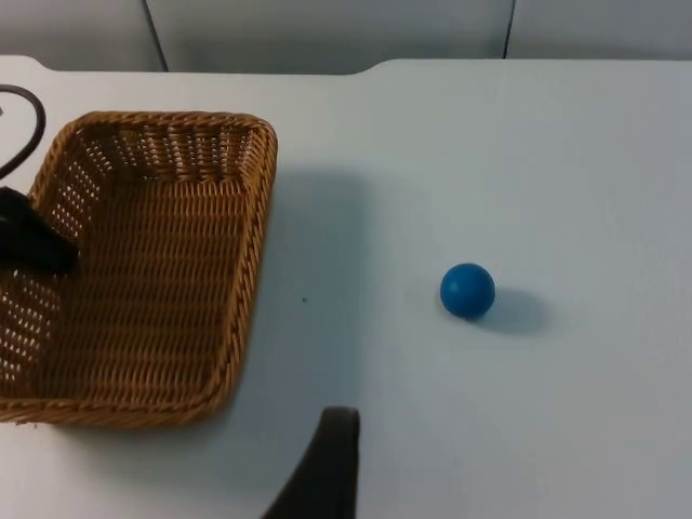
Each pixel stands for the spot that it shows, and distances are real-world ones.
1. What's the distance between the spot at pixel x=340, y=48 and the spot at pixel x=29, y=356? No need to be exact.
~18 in
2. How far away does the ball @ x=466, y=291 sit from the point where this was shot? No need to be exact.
~20 in
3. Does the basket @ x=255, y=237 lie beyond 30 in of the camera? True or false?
false
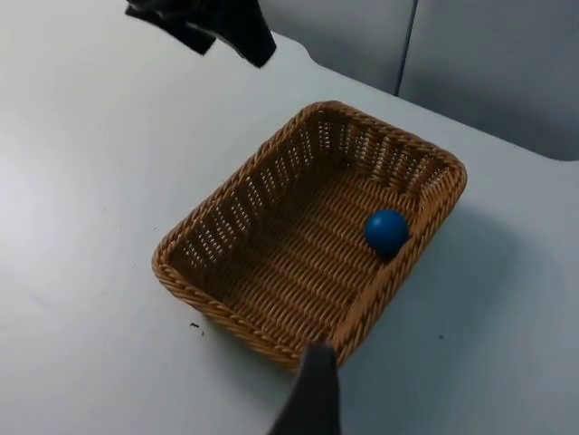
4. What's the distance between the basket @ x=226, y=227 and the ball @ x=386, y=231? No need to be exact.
~6 in
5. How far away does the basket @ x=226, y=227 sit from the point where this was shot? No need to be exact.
~21 in
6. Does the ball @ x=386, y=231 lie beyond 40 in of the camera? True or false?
false
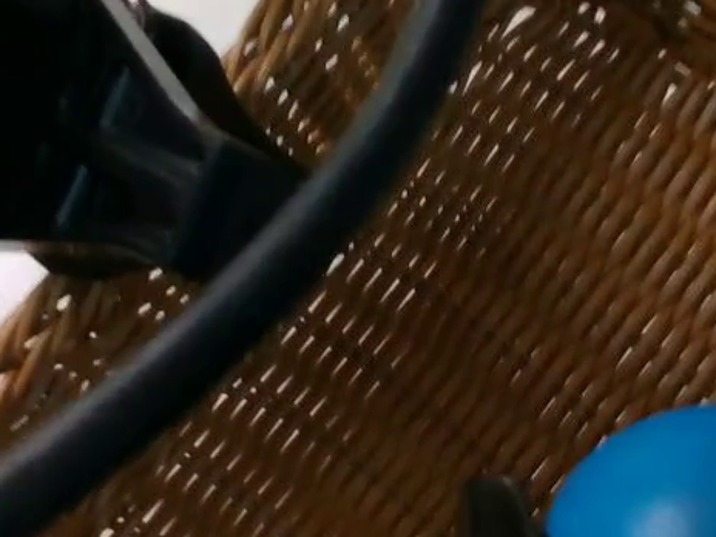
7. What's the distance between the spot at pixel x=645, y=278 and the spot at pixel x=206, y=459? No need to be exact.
~6 in
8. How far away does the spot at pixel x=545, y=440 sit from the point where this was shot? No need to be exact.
~11 in
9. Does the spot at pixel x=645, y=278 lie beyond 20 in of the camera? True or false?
false
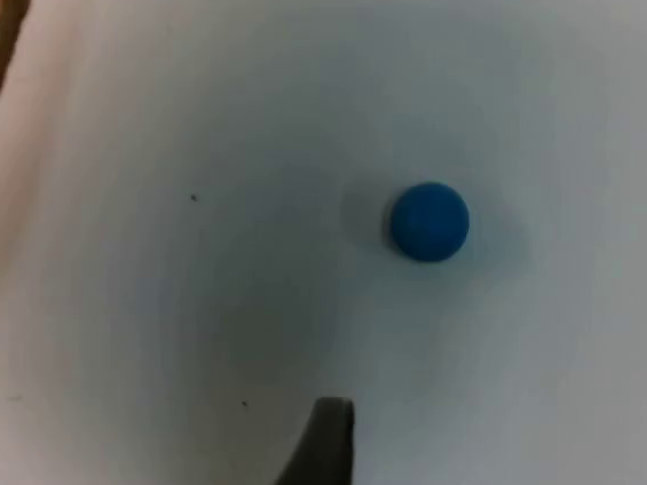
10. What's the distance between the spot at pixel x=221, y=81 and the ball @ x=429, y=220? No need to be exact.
~6 in
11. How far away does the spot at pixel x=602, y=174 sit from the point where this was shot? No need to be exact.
~16 in
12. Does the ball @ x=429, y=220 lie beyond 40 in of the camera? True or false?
false
